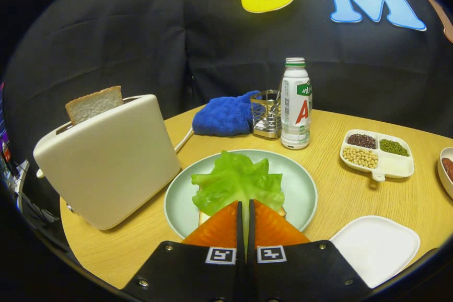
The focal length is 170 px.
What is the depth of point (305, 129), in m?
0.334
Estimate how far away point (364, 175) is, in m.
0.239
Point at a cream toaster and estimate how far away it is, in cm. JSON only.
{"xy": [112, 164], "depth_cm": 16.0}
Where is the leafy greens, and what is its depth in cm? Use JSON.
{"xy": [236, 182], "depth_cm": 16.7}
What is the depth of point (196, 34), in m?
0.829
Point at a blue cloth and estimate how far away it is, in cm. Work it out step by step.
Location: (225, 116)
Edge pixels: (192, 123), (251, 112)
Size in the image = sqrt((251 - 192)^2 + (123 - 112)^2) = 60 px
Real size: about 15.2 cm
Distance = focal length * real size / size in the image = 170 * 15.2 / 60 = 43.1 cm
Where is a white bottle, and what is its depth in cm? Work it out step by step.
Location: (296, 104)
Edge pixels: (280, 103), (312, 103)
Size in the image = 312 - 280 = 32 px
Real size: about 6.3 cm
Distance = focal length * real size / size in the image = 170 * 6.3 / 32 = 33.5 cm
